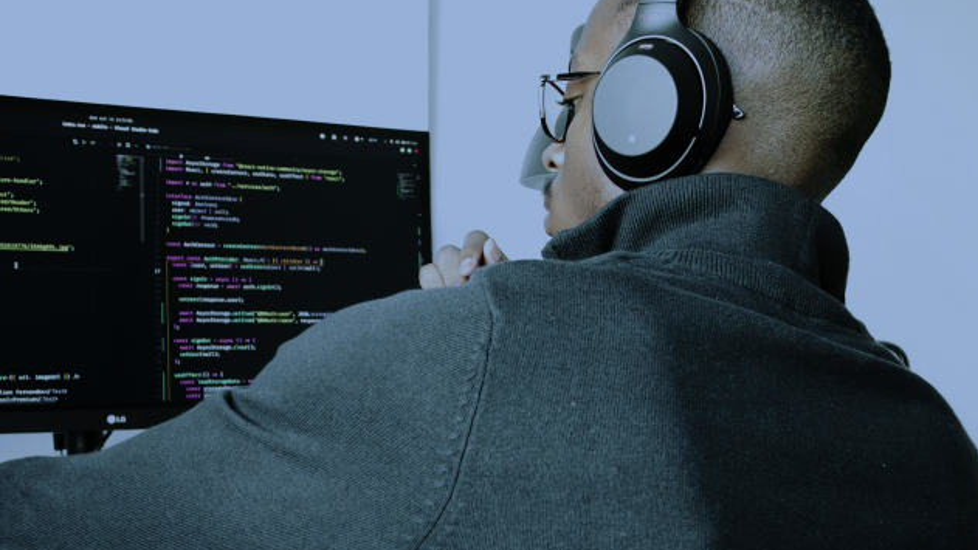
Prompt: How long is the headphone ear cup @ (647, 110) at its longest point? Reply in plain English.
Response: Estimated 0.106 m.

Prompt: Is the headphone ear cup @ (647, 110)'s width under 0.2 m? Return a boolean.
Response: True

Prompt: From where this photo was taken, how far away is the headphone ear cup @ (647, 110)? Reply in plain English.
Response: Somewhere near 1.061 m.

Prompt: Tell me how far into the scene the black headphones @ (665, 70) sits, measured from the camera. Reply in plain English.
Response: Somewhere near 1.054 m.

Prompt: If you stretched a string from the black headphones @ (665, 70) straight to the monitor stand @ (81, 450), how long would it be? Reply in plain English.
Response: Around 0.696 m, point to point.

